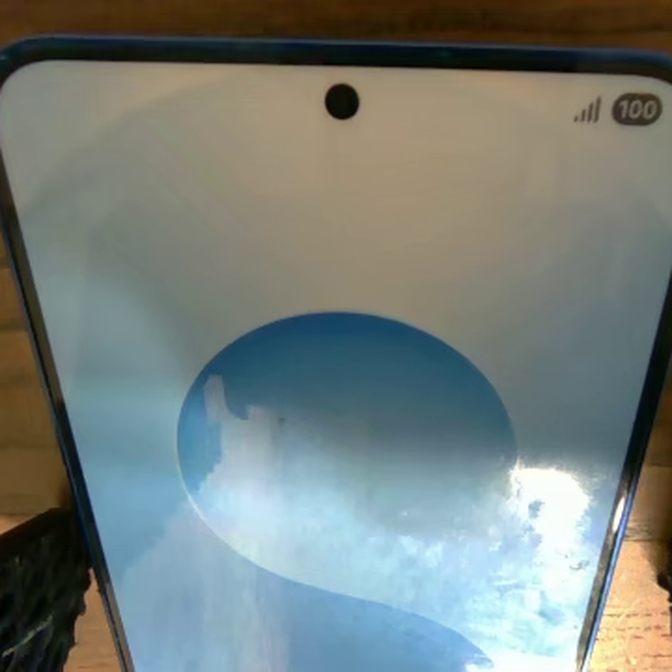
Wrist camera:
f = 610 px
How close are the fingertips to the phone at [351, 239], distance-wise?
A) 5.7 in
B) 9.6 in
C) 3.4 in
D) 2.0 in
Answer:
D
